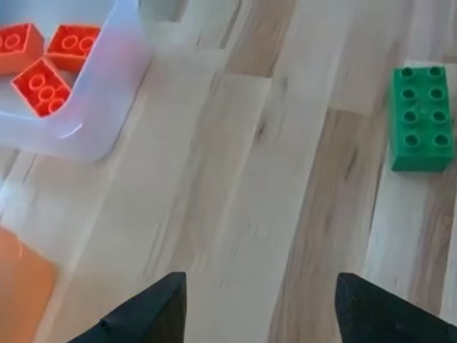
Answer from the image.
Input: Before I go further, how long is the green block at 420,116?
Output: 65 mm.
